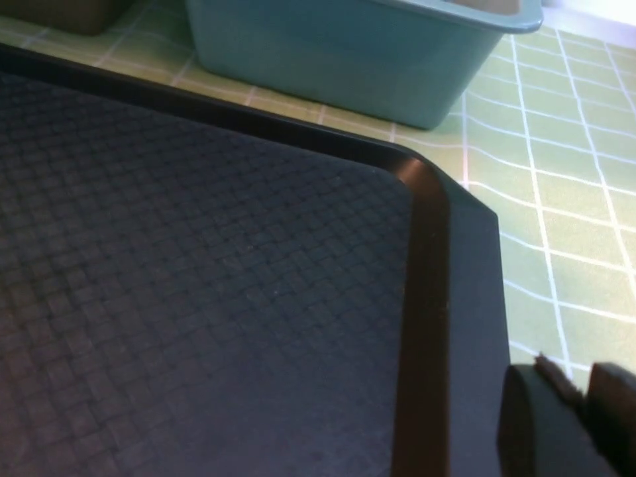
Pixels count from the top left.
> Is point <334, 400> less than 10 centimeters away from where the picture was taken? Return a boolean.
False
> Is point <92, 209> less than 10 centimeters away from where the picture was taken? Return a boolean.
False
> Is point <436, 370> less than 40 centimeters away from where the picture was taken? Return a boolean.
True
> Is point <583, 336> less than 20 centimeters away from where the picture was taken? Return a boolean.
False
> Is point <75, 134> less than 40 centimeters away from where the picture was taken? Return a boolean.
True
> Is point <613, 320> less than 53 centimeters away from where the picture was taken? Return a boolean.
True
